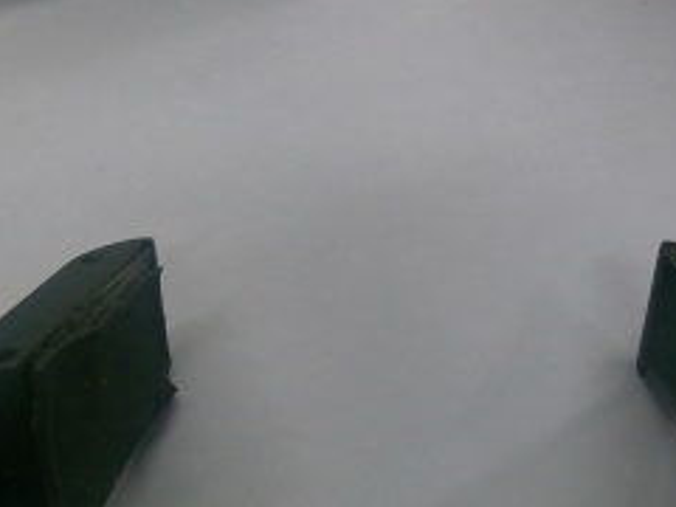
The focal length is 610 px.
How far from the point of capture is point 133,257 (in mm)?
85

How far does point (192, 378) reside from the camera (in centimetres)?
10.2

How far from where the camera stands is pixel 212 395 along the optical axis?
10.0 centimetres

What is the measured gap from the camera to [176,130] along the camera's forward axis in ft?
0.455

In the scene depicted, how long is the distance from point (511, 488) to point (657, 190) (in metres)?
0.074

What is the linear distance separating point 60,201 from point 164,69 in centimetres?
4.5

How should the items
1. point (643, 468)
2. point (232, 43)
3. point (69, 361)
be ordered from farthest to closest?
point (232, 43) > point (643, 468) > point (69, 361)

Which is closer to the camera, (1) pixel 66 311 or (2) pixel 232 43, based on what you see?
(1) pixel 66 311

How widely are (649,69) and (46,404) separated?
0.153m

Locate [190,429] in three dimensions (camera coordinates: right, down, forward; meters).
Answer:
(-0.023, 0.028, 0.097)

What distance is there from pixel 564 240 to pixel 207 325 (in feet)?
0.230

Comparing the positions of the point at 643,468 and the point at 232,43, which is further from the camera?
the point at 232,43

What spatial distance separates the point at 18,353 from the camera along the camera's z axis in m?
0.061

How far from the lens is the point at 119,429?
0.077 m

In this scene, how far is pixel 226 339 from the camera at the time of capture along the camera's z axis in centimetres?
10.6

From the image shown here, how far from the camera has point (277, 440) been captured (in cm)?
9.5

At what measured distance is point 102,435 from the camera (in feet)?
0.238

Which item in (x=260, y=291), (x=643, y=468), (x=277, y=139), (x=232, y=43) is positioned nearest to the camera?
(x=643, y=468)

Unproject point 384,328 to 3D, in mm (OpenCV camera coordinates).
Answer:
(8, 13, 107)

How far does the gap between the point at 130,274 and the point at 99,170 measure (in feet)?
0.187

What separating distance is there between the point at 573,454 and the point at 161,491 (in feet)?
0.208

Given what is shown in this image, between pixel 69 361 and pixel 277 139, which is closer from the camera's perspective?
pixel 69 361

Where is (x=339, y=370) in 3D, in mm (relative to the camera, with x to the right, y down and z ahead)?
(0, 20, 102)
